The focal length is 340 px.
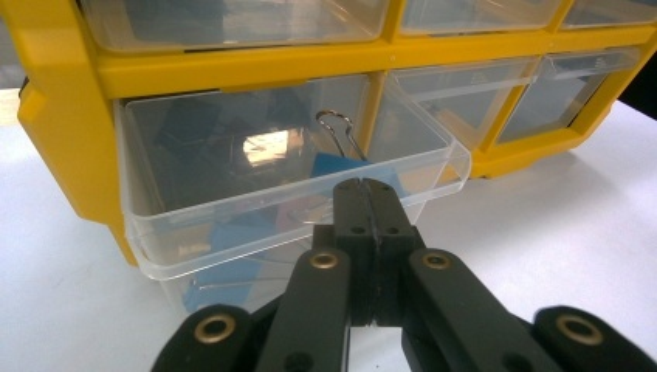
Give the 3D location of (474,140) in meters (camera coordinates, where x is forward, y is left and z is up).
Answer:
(0.263, -0.115, 0.036)

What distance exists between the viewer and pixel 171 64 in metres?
0.12

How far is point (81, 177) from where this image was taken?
12.5 cm

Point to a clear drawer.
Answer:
(456, 87)

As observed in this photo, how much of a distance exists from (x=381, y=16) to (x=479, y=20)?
71 mm

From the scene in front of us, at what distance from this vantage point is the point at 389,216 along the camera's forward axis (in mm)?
84

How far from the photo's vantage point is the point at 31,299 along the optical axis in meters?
0.17

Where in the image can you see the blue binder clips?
(333, 165)

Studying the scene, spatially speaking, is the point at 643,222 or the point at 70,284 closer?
the point at 70,284

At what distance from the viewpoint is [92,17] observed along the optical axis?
105 millimetres

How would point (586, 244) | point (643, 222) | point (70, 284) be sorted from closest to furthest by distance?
point (70, 284), point (586, 244), point (643, 222)

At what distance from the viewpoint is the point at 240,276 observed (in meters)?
0.14

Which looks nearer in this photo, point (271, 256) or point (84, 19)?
point (84, 19)

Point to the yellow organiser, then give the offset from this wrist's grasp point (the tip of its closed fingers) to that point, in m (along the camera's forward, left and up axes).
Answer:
[234,70], offset (0.017, 0.046, 0.053)

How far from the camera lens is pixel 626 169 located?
0.33 meters

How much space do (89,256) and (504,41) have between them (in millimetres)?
267

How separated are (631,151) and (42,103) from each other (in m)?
0.48

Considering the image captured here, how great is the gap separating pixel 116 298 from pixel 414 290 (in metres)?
0.17

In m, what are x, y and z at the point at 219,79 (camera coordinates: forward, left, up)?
(0.130, 0.042, 0.041)

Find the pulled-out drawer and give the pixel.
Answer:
(296, 203)

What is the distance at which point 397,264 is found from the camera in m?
0.08
